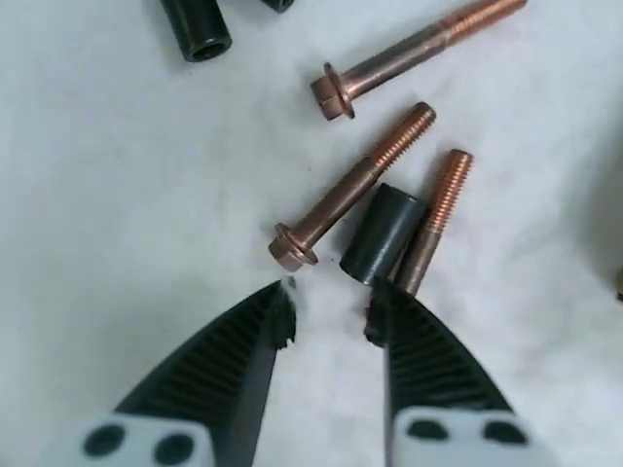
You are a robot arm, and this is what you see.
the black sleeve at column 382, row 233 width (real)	0.7 inches.
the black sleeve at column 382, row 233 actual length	1.4 inches.
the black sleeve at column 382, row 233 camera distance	5.9 inches.
